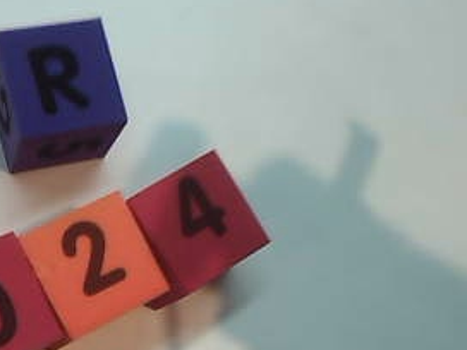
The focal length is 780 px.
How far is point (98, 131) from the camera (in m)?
0.356
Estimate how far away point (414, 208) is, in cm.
44.5
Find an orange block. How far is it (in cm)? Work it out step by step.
Position in the image: (91, 258)
Edge pixels: (69, 213), (120, 315)
Size in the image = sqrt((120 - 69)^2 + (315 - 213)^2) = 114 px
Actual size ≈ 4.9 cm
Distance = focal length * actual size / size in the image = 780 * 4.9 / 114 = 33.5 cm
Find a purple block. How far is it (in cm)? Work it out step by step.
Position in the image: (52, 86)
Edge pixels: (42, 26), (67, 161)
Size in the image = sqrt((67 - 42)^2 + (161 - 26)^2) = 137 px
Actual size ≈ 6.4 cm
Distance = focal length * actual size / size in the image = 780 * 6.4 / 137 = 36.4 cm
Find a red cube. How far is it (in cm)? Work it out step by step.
Position in the image: (194, 215)
Edge pixels: (157, 183), (212, 278)
Size in the image = sqrt((212 - 157)^2 + (278 - 183)^2) = 110 px
Actual size ≈ 5.0 cm
Distance = focal length * actual size / size in the image = 780 * 5.0 / 110 = 35.5 cm
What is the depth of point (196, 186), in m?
0.356
